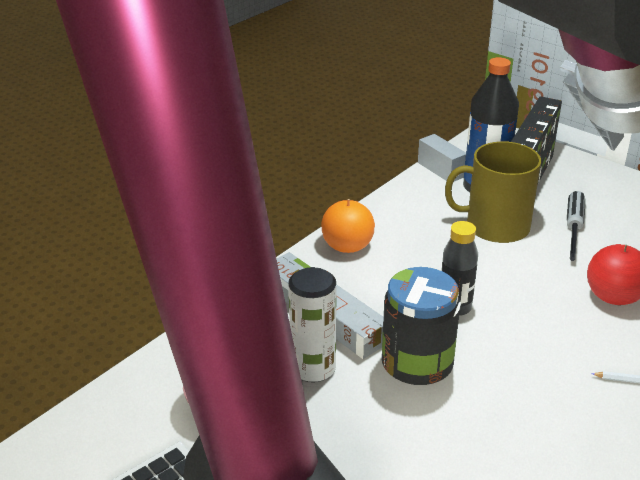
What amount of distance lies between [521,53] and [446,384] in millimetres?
673

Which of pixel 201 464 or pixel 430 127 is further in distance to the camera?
pixel 430 127

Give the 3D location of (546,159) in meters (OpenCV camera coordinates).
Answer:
(0.355, -0.126, 1.425)

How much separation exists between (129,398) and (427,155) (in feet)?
2.09

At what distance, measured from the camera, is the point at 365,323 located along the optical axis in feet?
3.58

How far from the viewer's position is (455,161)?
1.40m

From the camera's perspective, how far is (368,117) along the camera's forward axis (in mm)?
2886

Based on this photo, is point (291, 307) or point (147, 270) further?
point (291, 307)

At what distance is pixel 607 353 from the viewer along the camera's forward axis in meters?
1.10

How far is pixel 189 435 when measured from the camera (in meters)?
0.99

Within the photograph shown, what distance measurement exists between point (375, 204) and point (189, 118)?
903mm

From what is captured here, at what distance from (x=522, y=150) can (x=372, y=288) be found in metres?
0.30

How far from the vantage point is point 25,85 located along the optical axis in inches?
121.50

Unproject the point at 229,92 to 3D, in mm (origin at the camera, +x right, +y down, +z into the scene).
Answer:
(-49, -79, 488)

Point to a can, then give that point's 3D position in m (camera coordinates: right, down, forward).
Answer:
(313,322), at (-0.007, 0.091, 1.000)

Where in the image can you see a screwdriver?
(575, 218)

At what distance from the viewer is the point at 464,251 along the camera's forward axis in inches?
43.41

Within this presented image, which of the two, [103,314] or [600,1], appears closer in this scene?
[600,1]

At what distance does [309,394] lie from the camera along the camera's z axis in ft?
3.42
